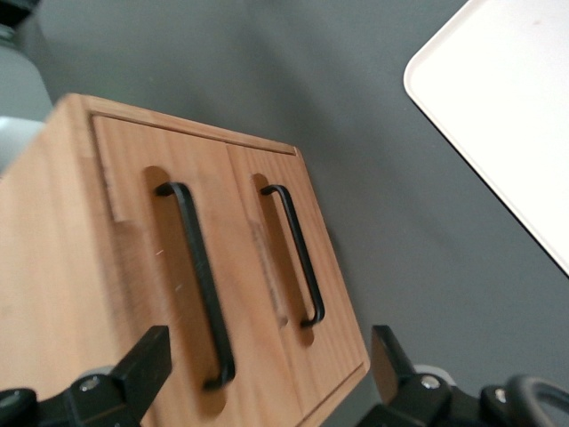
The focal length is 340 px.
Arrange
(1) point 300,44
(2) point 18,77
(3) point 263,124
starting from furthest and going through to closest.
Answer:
(2) point 18,77 → (3) point 263,124 → (1) point 300,44

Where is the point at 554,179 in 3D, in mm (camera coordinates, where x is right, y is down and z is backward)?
(275, -36, -350)

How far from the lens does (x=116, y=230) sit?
0.24 meters

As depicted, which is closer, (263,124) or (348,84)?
(348,84)

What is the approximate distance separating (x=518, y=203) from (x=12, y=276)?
495 millimetres

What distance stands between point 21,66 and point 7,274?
3.084 feet

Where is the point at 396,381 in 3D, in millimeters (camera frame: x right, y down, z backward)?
(33, 51, -103)

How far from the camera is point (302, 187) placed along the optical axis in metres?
0.49

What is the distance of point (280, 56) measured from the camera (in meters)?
0.54

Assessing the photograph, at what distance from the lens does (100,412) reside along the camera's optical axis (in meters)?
0.08

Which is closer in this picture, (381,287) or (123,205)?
(123,205)

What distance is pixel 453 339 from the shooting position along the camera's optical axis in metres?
0.41

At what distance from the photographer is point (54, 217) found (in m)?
0.25

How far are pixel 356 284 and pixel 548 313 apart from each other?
0.712ft

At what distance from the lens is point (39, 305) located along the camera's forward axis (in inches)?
10.35

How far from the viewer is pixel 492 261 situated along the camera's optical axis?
38.5cm

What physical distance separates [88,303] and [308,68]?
428 mm

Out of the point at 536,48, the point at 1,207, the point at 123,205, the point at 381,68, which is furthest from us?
the point at 381,68

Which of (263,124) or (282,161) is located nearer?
(282,161)

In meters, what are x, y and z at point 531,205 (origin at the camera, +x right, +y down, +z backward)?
(0.259, -0.010, -0.362)

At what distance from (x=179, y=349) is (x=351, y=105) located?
0.38 metres

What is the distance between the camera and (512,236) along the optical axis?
0.37 m

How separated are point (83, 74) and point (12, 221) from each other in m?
0.76
